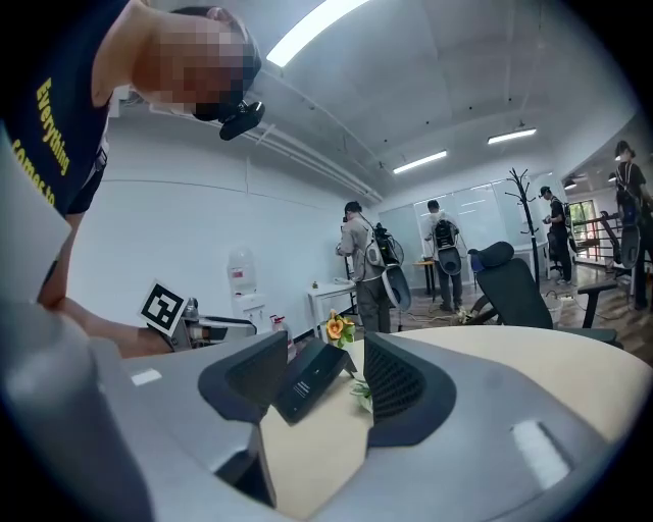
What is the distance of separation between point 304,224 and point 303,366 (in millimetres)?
2394

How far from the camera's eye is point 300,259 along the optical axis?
2.377 metres

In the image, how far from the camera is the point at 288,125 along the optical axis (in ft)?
7.421

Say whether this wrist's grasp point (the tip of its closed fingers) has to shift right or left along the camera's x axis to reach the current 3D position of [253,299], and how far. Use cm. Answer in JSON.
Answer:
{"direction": "left", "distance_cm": 72.2}

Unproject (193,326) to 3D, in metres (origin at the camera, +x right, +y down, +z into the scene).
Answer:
(-0.206, 0.106, 0.183)

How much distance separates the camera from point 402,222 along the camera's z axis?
4204 mm

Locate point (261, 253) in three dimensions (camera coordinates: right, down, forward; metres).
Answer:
(-0.833, -0.068, 1.908)

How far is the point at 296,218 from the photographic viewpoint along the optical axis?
2437mm

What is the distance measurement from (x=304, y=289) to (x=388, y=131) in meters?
3.806

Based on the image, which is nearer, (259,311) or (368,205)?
(259,311)

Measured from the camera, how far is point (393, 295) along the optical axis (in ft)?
4.362

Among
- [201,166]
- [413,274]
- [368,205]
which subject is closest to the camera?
[201,166]

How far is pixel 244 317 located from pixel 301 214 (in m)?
1.819

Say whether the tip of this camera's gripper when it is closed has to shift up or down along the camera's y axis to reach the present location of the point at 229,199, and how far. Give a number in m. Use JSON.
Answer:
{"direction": "up", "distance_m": 0.786}

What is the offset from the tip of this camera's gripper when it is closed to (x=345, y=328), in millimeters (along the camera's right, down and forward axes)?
(65, 160, 335)

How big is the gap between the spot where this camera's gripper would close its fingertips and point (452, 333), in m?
0.620

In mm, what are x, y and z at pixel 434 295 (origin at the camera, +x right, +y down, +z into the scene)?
(2337, 793, 2891)

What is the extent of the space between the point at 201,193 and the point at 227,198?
31.2 cm

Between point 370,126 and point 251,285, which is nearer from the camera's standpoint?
point 251,285

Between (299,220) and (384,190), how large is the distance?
335.5 centimetres

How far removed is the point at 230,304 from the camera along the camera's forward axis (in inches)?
59.92

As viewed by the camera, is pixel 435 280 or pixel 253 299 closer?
pixel 253 299

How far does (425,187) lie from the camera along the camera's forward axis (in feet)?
11.919

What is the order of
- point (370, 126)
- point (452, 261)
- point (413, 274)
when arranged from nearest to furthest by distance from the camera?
point (452, 261)
point (370, 126)
point (413, 274)

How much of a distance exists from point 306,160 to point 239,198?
1245 millimetres

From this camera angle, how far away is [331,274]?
287.3cm

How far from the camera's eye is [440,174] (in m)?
3.326
